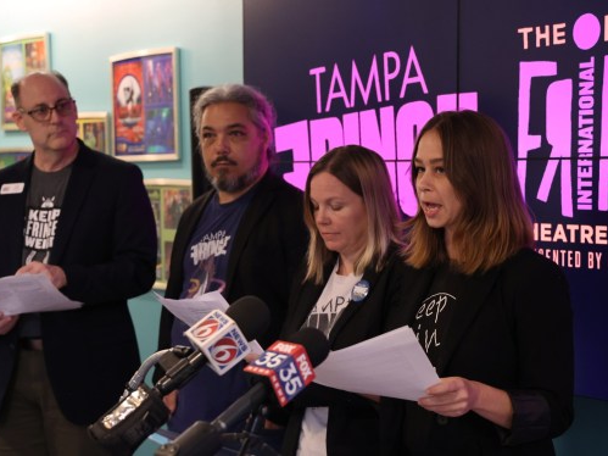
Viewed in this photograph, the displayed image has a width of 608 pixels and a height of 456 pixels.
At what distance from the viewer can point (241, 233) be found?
8.21 ft

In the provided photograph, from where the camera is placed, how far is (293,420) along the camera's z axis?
81.1 inches

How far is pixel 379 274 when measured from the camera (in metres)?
2.04

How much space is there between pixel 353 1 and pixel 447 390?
1.81 metres

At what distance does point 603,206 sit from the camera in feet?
7.48

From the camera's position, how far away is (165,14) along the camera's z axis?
4.04 m

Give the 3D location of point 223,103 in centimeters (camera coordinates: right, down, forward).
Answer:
(-26, -41, 267)

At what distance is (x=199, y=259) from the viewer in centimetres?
261

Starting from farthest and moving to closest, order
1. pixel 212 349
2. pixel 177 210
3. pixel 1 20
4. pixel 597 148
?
pixel 1 20 > pixel 177 210 > pixel 597 148 > pixel 212 349

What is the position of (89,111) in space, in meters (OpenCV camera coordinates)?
(-1.17, -0.64, 4.47)

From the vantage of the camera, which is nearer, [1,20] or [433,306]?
[433,306]

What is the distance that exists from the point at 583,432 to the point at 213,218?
137cm

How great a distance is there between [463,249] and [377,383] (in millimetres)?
394

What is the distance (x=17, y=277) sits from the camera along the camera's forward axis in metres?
2.41

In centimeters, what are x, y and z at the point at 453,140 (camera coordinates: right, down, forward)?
(32, -19, 175)

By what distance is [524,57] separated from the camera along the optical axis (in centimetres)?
241

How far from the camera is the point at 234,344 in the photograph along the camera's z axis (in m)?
1.15

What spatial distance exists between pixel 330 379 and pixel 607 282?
109 cm

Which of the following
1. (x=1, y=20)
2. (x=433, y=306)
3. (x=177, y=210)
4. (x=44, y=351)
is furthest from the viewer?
(x=1, y=20)

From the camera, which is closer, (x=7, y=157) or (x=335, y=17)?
(x=335, y=17)

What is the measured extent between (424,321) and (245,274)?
0.82 meters

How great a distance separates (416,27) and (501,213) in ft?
3.86

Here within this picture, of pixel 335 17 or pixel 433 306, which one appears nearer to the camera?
pixel 433 306
